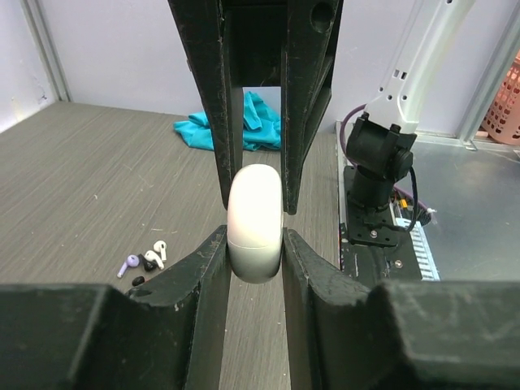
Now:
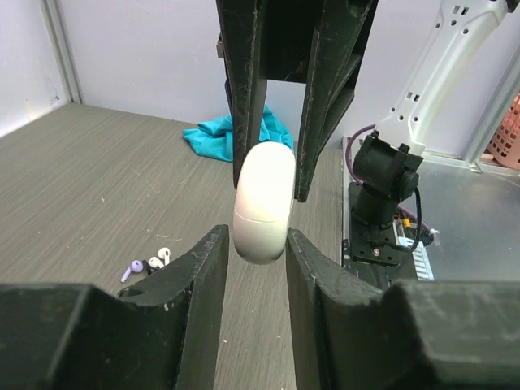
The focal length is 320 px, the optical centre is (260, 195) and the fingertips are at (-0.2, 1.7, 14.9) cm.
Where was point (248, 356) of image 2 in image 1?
[249, 343]
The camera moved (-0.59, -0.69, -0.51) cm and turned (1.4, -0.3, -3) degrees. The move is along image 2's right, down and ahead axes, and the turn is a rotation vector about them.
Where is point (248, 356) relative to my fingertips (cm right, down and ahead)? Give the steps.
In image 1: (249, 343)
Lens distortion: small
With the camera's turn undone = (249, 343) rotated by (-1.4, 0.3, 3) degrees = (243, 352)
Disparity in x = 243 - 248 = -5 px, too small to triangulate
Depth ≈ 34.1 cm
Right of the camera = (x - centre x) · depth / focal length = (248 - 260) · 34.1 / 320 = -1.3 cm
Down from the camera = (y - centre y) · depth / focal length = (356 - 195) · 34.1 / 320 = 17.2 cm
From the fingertips = (right, down, depth) - fingertips = (-1.3, 17.2, 34.1) - (-0.2, 1.7, 14.9) = (-1.1, 15.5, 19.2) cm
Between the fingers? no
